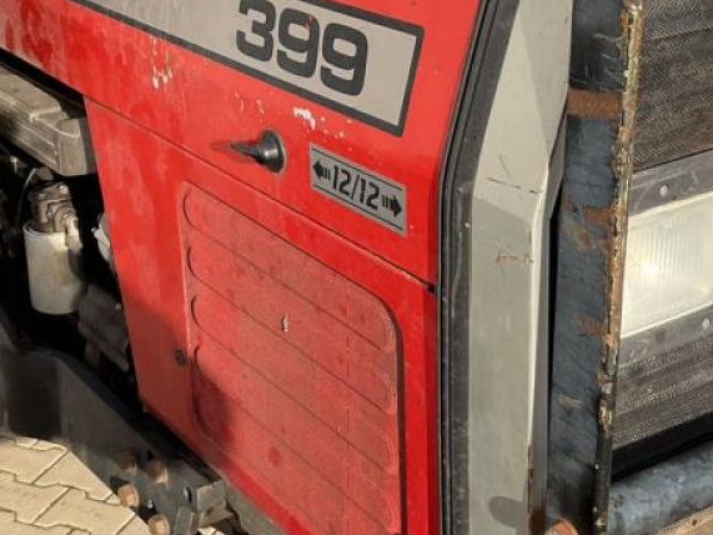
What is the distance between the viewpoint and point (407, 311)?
4.52 feet

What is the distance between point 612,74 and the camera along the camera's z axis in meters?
1.08

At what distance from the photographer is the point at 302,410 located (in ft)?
5.27

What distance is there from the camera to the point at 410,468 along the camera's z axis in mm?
1455

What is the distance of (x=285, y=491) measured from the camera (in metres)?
1.69

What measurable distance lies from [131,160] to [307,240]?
39cm

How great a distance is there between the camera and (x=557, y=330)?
1195mm

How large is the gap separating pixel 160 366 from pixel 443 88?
30.8 inches

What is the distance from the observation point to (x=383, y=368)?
1.44 metres

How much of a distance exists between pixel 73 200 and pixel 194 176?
445 mm

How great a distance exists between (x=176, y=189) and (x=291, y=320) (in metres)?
0.26

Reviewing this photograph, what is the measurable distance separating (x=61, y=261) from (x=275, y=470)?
0.56m

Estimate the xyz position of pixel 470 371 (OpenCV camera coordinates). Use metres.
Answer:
(0.11, 0.10, 1.32)

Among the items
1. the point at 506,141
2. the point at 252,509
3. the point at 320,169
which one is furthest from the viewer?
the point at 252,509

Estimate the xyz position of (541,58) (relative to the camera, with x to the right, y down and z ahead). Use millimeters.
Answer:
(164, -186, 1179)

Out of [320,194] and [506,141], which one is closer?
[506,141]

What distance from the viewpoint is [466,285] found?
50.2 inches

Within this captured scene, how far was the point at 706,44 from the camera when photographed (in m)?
1.31

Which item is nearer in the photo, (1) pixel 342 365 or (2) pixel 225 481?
(1) pixel 342 365

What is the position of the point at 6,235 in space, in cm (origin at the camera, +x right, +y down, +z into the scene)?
(-58, -5, 221)

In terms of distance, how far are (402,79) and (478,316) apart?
24cm

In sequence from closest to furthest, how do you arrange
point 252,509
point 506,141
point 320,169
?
point 506,141 < point 320,169 < point 252,509

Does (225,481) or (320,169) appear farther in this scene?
(225,481)
